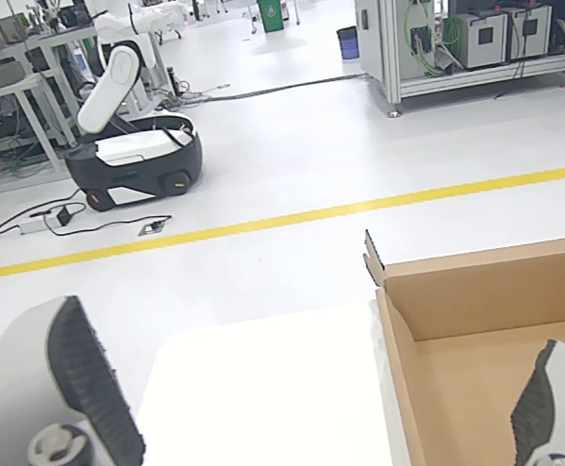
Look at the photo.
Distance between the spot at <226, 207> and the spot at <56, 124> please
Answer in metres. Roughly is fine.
Close to 1.90 metres.
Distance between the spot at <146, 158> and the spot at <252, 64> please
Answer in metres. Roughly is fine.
Close to 2.67 metres.
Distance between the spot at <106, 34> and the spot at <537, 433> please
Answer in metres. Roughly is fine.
Close to 2.58 metres.
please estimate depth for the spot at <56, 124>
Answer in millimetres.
The depth is 3537 millimetres.
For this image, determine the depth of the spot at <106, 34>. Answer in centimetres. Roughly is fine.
It's 232 centimetres away.
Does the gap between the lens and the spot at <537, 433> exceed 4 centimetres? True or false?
True
